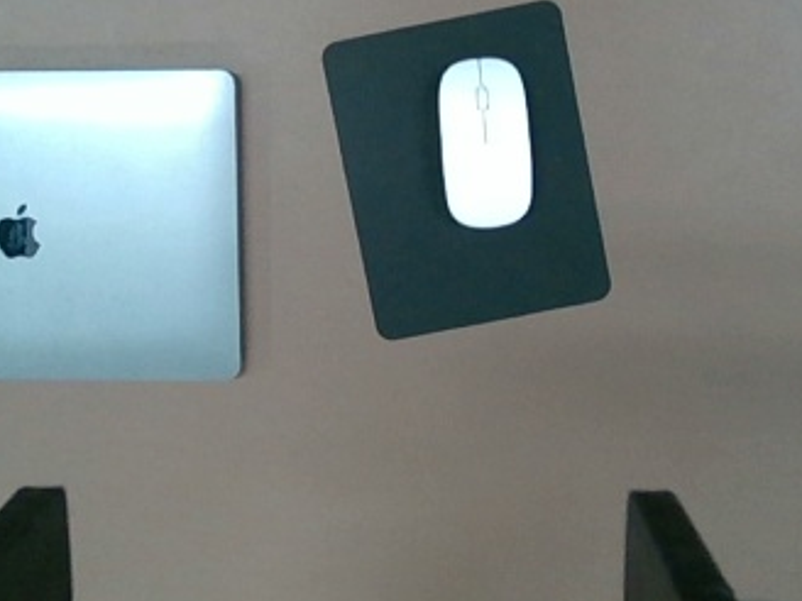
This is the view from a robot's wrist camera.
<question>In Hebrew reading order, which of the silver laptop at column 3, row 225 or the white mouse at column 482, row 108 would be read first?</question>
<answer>the white mouse</answer>
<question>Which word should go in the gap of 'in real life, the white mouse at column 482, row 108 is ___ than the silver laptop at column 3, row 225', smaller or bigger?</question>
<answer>smaller</answer>
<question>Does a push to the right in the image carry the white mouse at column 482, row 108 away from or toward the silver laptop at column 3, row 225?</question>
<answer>away from</answer>
